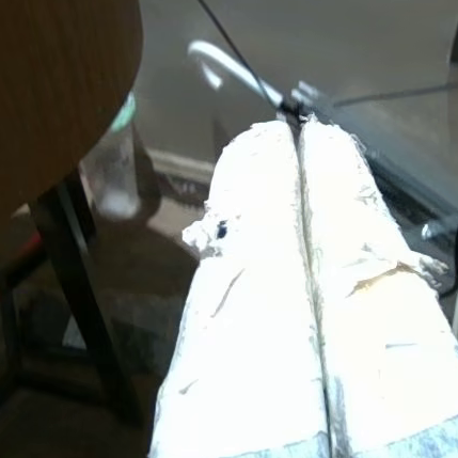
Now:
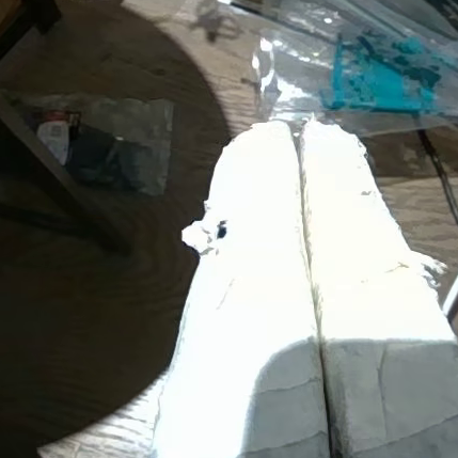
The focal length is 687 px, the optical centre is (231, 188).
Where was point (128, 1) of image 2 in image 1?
[151, 223]
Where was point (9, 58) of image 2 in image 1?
[48, 264]
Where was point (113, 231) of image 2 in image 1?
[131, 396]
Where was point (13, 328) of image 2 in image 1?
out of view
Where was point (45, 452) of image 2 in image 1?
out of view
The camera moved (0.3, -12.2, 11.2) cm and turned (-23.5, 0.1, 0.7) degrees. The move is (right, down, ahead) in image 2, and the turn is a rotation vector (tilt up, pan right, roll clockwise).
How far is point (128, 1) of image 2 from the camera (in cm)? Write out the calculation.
In image 1: (151, 223)
Lens distortion: small
With the camera's turn undone = (151, 223) rotated by (23.5, -0.1, -0.7) degrees = (143, -69)
Disparity in y = -69 − 1 = -70 px
Pixels from centre = -69 − 188 = -257 px
Depth = (focal length × move down − pixels from centre × move ahead) ÷ disparity = (687 × (-12.2) − (-257) × 11.2) ÷ (-70) = (-8381.4 − (-2878.4)) ÷ (-70) = -5503 ÷ (-70) = 78.6 cm
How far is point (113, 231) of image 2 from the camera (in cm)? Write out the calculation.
In image 1: (131, 396)
Lens distortion: small
With the camera's turn undone = (131, 396) rotated by (23.5, -0.1, -0.7) degrees = (134, 109)
Disparity in y = 109 − 231 = -122 px
Pixels from centre = 109 − 188 = -79 px
Depth = (focal length × move down − pixels from centre × move ahead) ÷ disparity = (687 × (-12.2) − (-79) × 11.2) ÷ (-122) = (-8381.4 − (-884.8)) ÷ (-122) = -7496.6 ÷ (-122) = 61.4 cm
